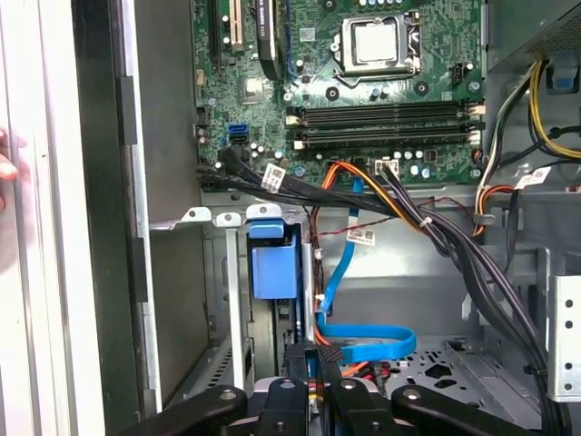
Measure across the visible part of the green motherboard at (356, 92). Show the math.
True span ≈ 24.7 cm
Edge pixels: (195, 92), (481, 92)
Apparent span = 481 - 195 = 286 px
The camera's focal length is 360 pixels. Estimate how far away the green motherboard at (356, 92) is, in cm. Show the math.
Distance = focal length · true span / apparent span = 360 · 24.7 / 286 = 31.1 cm
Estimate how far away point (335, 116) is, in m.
0.31
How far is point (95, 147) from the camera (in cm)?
16.7
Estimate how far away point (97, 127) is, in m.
0.17
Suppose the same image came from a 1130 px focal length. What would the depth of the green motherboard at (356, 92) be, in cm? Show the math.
Distance = focal length · true span / apparent span = 1130 · 24.7 / 286 = 97.6 cm
